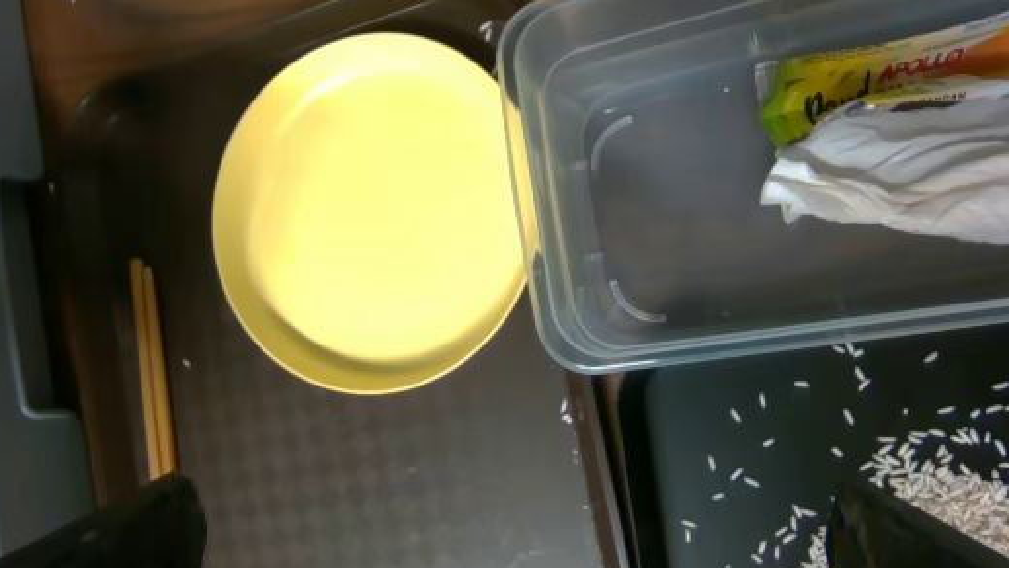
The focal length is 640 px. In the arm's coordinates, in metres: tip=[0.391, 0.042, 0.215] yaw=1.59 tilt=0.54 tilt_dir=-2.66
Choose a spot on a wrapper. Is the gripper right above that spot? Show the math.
Wrapper: pixel (943, 69)
Going straight down, the gripper lands at: (627, 395)
Error right in the image ≈ 0.131 m
Error up in the image ≈ 0.140 m
Image right, in the arm's axes = (cos(yaw), sin(yaw)) = (cos(1.59), sin(1.59)) = (-0.019, 1.000)
Image up, in the arm's axes = (-sin(yaw), cos(yaw)) = (-1.000, -0.019)
Move = error right × image right + error up × image up = 0.131 × (-0.019, 1.000) + 0.140 × (-1.000, -0.019) = (-0.142, 0.128) m
Target = tip + move = (0.391, 0.042) + (-0.142, 0.128) = (0.249, 0.170) m
Length of the move = √((-0.142)² + 0.128²) = 0.191 m
Lined up (within 0.02 m)? 0.191 ≥ 0.02, so no
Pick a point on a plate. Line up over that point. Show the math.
Plate: pixel (373, 207)
Going straight down, the gripper lands at: (627, 395)
Error right in the image ≈ -0.136 m
Error up in the image ≈ 0.098 m
Image right, in the arm's axes = (cos(yaw), sin(yaw)) = (cos(1.59), sin(1.59)) = (-0.019, 1.000)
Image up, in the arm's axes = (-sin(yaw), cos(yaw)) = (-1.000, -0.019)
Move = error right × image right + error up × image up = -0.136 × (-0.019, 1.000) + 0.098 × (-1.000, -0.019) = (-0.095, -0.138) m
Target = tip + move = (0.391, 0.042) + (-0.095, -0.138) = (0.296, -0.096) m
Length of the move = √((-0.095)² + (-0.138)²) = 0.168 m
Lined up to begin with (within 0.02 m)? 0.168 ≥ 0.02, so no
